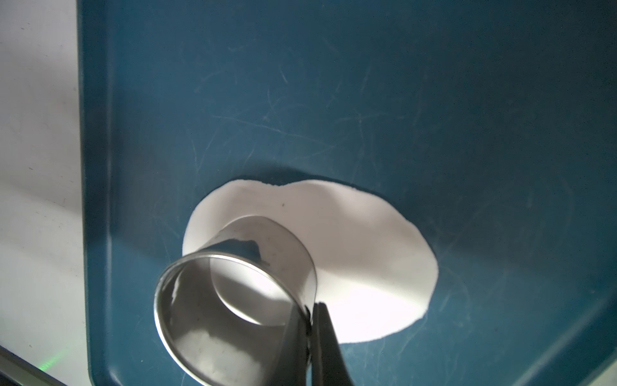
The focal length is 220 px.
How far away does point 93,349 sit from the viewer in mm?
178

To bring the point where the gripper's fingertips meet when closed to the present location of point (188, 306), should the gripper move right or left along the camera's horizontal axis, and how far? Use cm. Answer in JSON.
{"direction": "left", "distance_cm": 6.0}

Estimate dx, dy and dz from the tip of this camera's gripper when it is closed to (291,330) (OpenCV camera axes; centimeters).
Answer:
(-0.7, -0.5, -1.9)

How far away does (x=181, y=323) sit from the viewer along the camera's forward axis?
0.10 m

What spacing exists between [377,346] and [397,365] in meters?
0.01

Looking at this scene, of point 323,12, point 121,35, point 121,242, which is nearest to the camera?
point 323,12

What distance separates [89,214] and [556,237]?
0.802 feet

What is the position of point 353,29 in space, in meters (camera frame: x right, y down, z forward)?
(0.017, -0.059, 0.085)

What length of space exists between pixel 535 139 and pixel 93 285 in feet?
0.87

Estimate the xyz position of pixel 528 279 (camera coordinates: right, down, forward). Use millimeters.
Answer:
(94, 36, 93)

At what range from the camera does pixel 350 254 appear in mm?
106

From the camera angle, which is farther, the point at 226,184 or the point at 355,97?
the point at 226,184

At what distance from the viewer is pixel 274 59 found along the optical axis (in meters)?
0.09

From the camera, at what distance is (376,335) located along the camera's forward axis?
0.11m

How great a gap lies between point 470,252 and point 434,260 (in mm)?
16

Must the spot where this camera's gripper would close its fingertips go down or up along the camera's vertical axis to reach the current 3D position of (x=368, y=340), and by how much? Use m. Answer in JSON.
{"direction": "down", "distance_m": 0.024}

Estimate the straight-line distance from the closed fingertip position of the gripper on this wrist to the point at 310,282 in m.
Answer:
0.01

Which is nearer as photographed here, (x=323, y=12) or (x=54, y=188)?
(x=323, y=12)

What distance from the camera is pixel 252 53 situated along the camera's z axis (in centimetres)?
9.5

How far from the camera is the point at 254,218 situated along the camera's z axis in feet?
0.36

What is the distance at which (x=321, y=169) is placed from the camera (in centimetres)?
10.1

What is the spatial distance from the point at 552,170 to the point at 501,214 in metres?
0.02

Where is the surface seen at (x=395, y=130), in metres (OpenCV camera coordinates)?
(0.036, -0.023, 0.090)

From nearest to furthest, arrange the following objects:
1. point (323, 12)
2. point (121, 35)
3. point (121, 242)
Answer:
point (323, 12) < point (121, 35) < point (121, 242)

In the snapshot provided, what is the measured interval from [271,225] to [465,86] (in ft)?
0.32

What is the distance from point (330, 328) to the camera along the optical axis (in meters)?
0.08
